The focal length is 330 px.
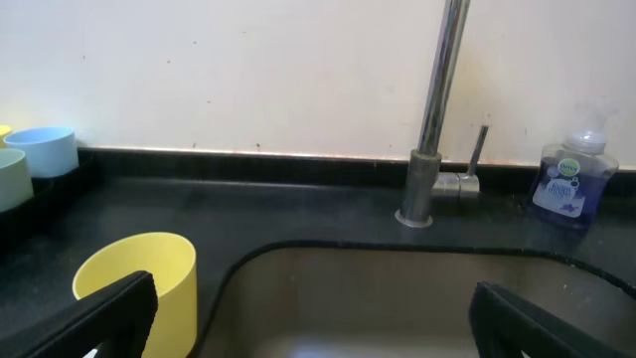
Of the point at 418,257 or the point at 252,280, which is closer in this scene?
the point at 252,280

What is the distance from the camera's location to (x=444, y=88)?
35.3 cm

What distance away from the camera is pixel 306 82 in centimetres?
45.3

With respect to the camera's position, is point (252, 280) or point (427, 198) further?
point (427, 198)

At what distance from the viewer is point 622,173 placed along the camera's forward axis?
1.660 feet

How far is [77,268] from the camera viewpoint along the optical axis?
337 mm

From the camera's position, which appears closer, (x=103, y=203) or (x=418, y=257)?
(x=418, y=257)

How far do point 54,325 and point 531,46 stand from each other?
21.64 inches

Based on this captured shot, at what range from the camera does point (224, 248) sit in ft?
1.23

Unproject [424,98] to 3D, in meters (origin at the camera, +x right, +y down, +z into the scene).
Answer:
(0.153, -0.118, 0.459)

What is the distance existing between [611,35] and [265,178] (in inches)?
20.15

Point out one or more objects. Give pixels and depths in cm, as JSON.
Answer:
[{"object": "chrome faucet", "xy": [436, 109], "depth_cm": 36.3}, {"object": "blue soap bottle", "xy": [566, 184], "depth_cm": 43.4}]

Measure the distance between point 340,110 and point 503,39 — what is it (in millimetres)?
237

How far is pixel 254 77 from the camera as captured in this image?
0.45 m

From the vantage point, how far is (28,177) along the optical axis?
0.38 metres

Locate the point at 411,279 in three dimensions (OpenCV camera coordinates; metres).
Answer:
(0.110, 0.112, 0.373)

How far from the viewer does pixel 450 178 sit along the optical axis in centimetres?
40.1

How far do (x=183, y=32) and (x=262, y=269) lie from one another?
32.7 cm
